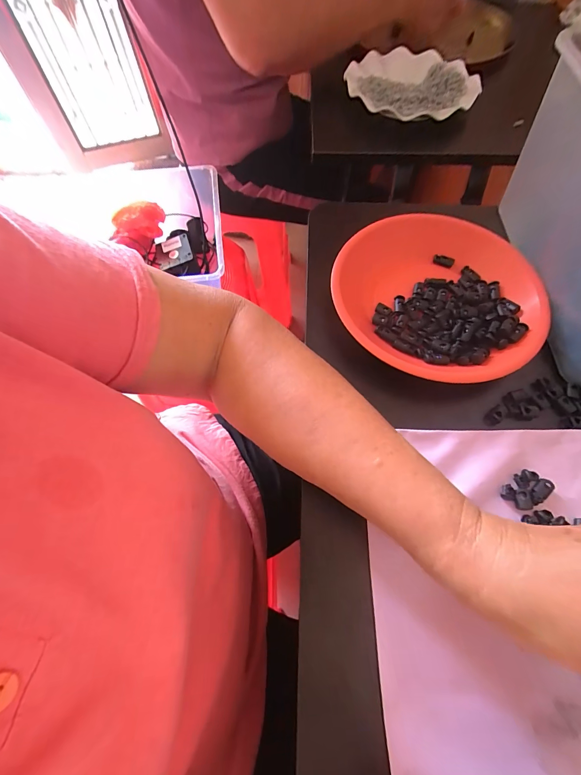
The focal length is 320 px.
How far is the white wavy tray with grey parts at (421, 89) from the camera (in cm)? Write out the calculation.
Edges: (343, 78), (481, 91)
True size ≈ 20.1 cm
Size in pixels = √((481 − 343)² + (91 − 78)²) = 139 px
Distance = focal length × true size / size in pixels = 320 × 20.1 / 139 = 46.3 cm
